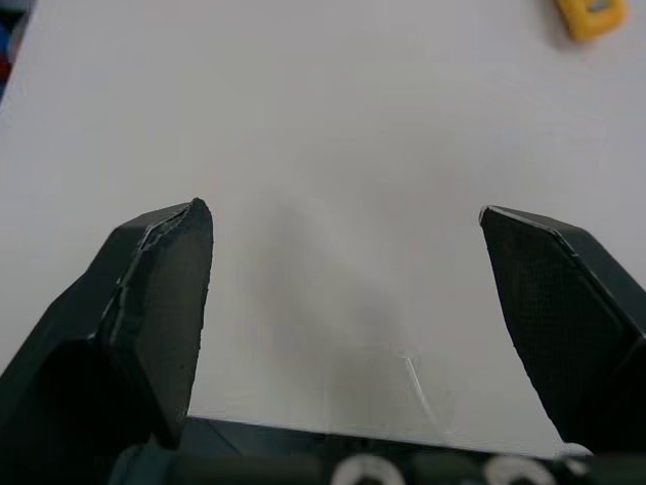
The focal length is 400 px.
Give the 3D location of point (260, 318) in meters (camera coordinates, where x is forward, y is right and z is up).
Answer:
(0.139, -0.022, -0.026)

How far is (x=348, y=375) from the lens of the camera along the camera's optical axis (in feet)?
0.439

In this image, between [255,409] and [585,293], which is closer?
[585,293]

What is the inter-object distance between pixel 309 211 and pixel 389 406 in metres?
0.073

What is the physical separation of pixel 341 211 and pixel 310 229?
1.3 centimetres

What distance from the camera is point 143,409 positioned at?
0.060m

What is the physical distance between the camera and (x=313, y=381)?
0.134 meters

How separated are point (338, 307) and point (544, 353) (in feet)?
0.251

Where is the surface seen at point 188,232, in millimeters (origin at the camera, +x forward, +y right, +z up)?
(81, -27, 2)

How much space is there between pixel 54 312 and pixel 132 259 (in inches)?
0.49

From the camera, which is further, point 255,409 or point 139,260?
point 255,409

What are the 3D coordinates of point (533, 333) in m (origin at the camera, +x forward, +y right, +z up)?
(0.075, 0.039, -0.017)

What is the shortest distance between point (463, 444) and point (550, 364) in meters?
0.063

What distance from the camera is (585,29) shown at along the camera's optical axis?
16.6 centimetres

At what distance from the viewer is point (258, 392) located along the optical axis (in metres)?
0.134

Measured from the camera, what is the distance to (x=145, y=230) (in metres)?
0.068

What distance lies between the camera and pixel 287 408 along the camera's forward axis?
0.133 metres

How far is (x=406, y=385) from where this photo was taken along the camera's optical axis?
13.0 centimetres

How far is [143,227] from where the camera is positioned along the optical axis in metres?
0.068

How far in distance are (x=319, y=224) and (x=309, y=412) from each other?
65 mm

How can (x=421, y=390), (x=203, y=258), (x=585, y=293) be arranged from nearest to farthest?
(x=585, y=293), (x=203, y=258), (x=421, y=390)

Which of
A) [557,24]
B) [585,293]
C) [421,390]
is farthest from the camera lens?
[557,24]

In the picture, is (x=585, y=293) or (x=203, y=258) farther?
(x=203, y=258)
